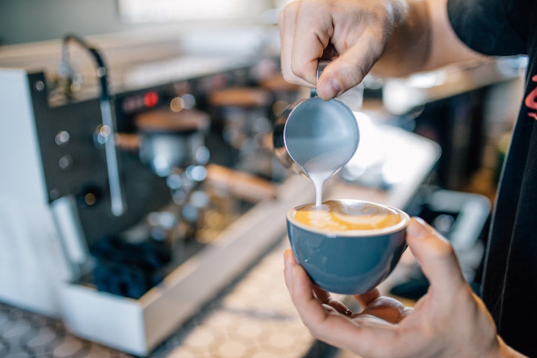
Input: To pick up the blue ceramic cup, how wide is it across? Report lengths in cm.
Output: 9.2cm
Input: How long would the cup rim be if I held it up to a ruler? Report lengths in cm.
Output: 9.3cm
Input: I want the one farther from the camera, the cup rim or the steam wand.
Output: the steam wand
